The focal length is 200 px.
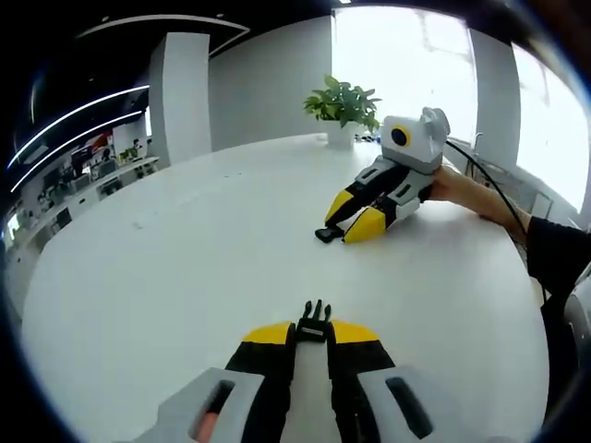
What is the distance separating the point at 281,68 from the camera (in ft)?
5.768

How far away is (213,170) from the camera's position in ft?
1.652

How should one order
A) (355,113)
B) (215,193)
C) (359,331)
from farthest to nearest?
1. (355,113)
2. (215,193)
3. (359,331)

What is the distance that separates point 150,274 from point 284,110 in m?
2.429

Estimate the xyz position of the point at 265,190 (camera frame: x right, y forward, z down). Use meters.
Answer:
(-0.071, 0.342, -0.077)

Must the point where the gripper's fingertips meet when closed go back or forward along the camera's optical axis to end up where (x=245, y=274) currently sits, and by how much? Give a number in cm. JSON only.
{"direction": "forward", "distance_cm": 4.5}

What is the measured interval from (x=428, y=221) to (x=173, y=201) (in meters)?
0.452

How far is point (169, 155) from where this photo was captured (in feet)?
5.821

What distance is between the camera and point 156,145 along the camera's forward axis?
5.836ft

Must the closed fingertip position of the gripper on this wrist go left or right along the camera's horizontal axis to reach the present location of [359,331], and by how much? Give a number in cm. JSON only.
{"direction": "right", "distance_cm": 3.0}

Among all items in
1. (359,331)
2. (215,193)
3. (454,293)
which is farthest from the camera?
(215,193)

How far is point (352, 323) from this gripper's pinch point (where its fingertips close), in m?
0.037

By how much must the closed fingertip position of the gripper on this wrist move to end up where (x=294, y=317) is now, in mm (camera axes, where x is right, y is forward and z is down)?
(-5, 6, 9)

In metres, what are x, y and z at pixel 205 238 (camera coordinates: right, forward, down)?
(-0.120, 0.218, 0.006)

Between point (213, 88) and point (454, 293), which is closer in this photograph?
point (454, 293)

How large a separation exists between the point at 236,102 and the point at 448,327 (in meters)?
2.801

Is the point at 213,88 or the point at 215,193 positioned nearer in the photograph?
the point at 215,193

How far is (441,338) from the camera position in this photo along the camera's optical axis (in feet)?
0.324

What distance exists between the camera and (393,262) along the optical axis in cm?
17.6

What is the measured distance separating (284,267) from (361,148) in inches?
33.24

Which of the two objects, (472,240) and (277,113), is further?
(277,113)

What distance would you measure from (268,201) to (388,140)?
0.642 ft

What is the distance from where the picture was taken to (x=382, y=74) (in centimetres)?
154.5

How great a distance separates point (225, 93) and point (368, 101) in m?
2.190

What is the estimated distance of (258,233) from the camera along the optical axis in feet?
0.738

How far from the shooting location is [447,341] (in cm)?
9.5

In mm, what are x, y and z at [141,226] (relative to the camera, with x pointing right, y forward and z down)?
(-275, 248, -12)
